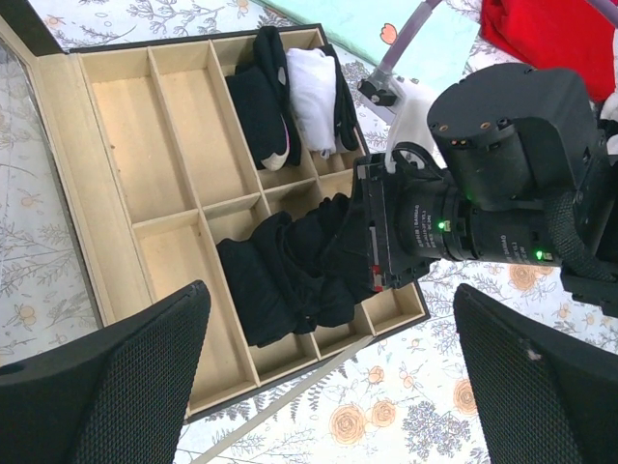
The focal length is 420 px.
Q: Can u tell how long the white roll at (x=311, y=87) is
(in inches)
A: 3.8 inches
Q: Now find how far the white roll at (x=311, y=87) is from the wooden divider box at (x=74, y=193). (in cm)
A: 22.3 centimeters
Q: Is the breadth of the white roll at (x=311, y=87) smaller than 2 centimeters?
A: no
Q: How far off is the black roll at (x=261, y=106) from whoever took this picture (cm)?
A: 38.7 centimeters
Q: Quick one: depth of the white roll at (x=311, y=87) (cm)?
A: 39.5 centimeters
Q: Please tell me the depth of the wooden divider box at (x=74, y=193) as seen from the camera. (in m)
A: 0.323 meters
